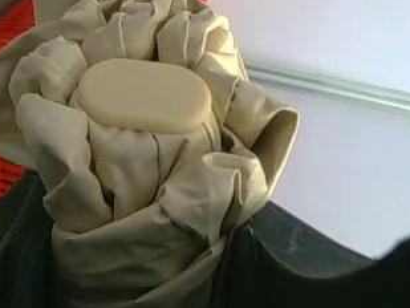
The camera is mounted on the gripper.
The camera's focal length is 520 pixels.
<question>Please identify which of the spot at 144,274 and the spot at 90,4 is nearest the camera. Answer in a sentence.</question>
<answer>Pretty sure it's the spot at 144,274.</answer>
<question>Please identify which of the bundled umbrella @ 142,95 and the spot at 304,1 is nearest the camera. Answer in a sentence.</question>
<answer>Pretty sure it's the bundled umbrella @ 142,95.</answer>
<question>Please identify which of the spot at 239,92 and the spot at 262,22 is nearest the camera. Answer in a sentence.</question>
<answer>Pretty sure it's the spot at 239,92.</answer>
